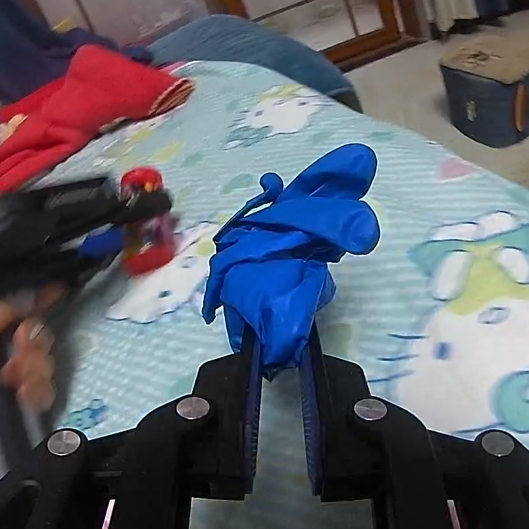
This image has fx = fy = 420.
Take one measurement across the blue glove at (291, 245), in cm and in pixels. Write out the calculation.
True span ≈ 7.6 cm
Edge pixels: (229, 340), (359, 144)
Apparent span = sqrt((359 - 229)^2 + (340 - 144)^2) = 235 px
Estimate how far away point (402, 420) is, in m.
0.072
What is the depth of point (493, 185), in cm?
21.7
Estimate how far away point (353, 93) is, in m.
0.847
